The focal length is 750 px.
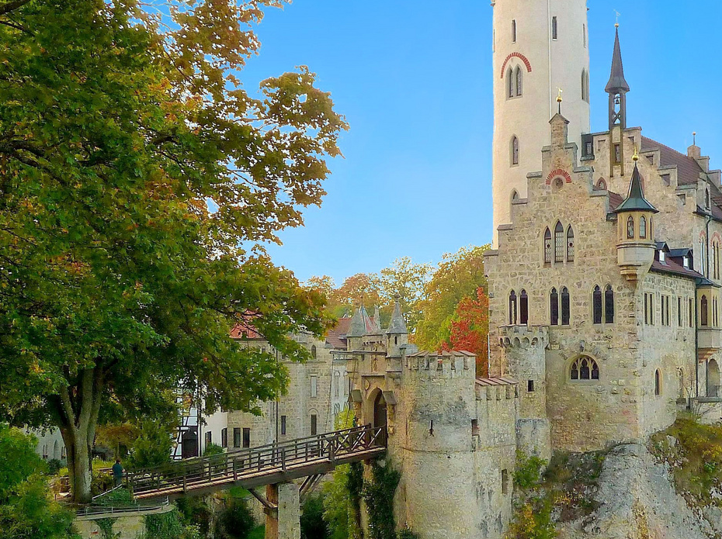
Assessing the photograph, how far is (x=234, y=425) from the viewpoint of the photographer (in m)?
45.0

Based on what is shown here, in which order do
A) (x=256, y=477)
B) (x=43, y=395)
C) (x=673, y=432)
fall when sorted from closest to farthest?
(x=43, y=395)
(x=256, y=477)
(x=673, y=432)

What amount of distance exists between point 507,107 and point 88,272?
32.5 m

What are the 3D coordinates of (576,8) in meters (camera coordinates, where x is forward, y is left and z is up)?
(42.95, -12.50, 15.15)

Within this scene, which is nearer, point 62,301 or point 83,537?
point 62,301

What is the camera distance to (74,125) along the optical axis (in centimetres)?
1082

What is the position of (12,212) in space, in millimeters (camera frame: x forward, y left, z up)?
(14069, 6588, 1079)

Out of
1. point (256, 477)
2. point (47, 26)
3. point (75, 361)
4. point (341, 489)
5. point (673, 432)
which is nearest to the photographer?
point (47, 26)

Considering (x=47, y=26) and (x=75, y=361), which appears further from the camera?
(x=75, y=361)

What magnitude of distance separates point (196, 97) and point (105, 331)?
5.64 metres

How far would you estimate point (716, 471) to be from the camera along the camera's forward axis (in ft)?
111

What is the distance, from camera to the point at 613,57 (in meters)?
38.0

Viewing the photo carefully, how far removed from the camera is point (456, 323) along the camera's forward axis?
45855 mm

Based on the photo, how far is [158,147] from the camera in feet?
42.4

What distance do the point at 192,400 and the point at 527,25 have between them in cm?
2973

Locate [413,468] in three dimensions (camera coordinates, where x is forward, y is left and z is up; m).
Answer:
(29.14, -2.01, -7.63)

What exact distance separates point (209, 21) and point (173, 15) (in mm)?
714

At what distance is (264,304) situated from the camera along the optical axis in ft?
46.6

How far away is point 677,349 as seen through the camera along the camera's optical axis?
3489 cm

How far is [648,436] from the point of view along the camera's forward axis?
32155 millimetres

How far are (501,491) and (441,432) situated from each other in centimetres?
391

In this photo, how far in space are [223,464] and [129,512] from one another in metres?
7.08

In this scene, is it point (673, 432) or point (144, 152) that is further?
point (673, 432)
